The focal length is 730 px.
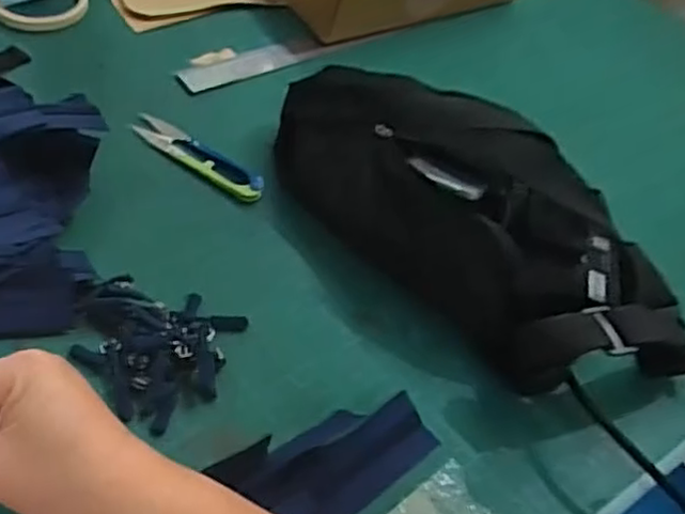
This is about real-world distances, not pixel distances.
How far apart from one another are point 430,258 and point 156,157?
21.3cm

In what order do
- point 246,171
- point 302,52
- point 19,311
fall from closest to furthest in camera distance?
point 19,311, point 246,171, point 302,52

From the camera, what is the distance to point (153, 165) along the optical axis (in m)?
0.53

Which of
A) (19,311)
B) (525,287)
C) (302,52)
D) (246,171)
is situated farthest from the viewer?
(302,52)

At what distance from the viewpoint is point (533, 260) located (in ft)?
1.58

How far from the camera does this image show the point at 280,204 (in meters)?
0.55

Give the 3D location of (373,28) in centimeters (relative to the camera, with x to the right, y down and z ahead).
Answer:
(2.1, -20.8, 70.0)

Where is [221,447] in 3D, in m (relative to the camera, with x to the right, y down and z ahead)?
(-0.072, 0.111, 0.416)

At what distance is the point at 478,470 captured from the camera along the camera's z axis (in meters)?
0.46

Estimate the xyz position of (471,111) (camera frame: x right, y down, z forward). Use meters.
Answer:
(0.084, -0.102, 0.555)

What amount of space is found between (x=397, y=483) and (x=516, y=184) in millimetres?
206

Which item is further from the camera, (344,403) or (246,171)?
(246,171)

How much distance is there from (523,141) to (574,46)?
0.28m

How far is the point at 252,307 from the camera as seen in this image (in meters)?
0.48

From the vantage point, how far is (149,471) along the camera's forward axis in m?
0.30

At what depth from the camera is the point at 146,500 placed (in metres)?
0.29

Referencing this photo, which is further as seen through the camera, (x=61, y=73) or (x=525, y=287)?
(x=61, y=73)

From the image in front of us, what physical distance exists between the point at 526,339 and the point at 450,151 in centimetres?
13.8

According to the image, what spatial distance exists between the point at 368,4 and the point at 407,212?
25.6cm

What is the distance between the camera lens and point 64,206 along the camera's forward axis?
0.48m

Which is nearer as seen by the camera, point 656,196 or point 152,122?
point 152,122

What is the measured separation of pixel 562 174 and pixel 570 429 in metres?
0.17

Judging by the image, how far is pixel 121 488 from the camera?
286 millimetres
